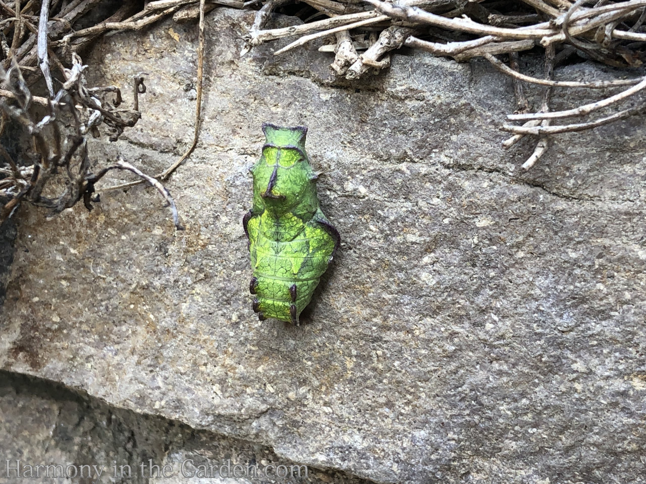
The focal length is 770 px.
| depth reading for the dried twig seen at (543,108) | 109 millimetres |
